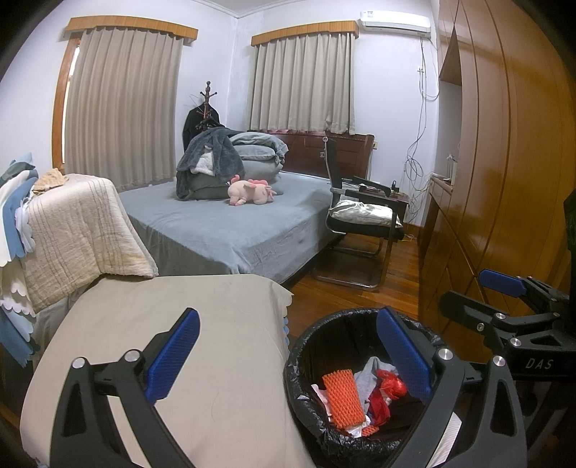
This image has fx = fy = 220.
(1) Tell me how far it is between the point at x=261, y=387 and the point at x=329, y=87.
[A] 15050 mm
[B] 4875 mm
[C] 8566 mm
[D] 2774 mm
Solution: D
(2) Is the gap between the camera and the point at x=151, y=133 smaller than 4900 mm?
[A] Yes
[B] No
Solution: A
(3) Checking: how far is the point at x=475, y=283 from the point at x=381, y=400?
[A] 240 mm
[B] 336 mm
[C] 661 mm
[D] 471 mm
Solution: D
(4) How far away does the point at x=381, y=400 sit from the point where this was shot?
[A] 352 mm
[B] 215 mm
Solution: A
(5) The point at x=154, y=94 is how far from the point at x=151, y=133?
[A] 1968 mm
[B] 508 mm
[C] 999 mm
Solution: B
